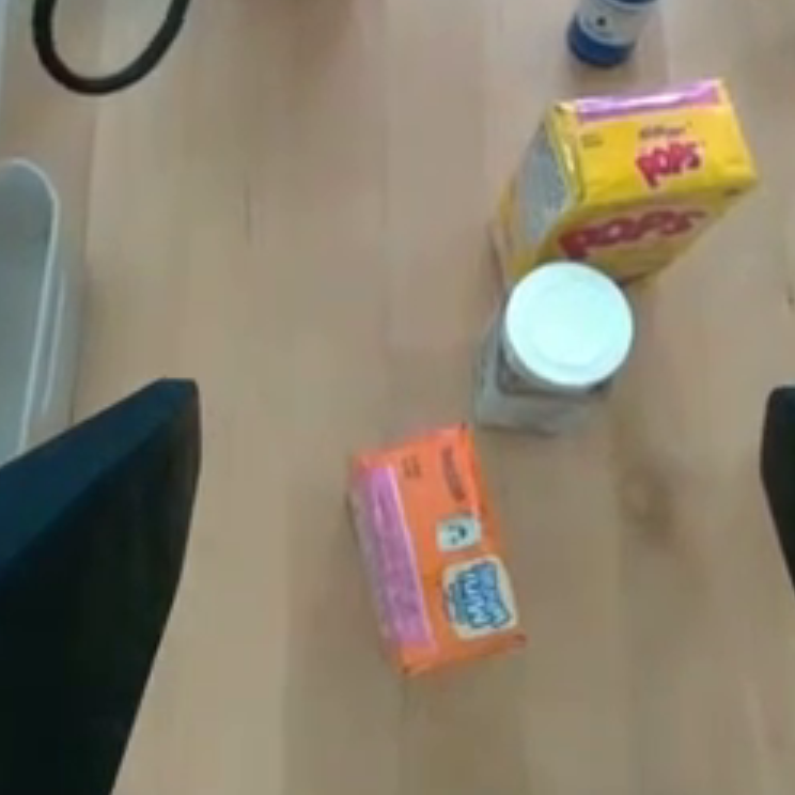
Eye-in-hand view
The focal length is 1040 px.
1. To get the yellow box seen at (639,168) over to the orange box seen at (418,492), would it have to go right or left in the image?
left
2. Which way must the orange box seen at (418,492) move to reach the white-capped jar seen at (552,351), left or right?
right
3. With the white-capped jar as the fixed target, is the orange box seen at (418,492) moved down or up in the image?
up
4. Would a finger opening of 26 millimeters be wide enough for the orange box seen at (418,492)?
no
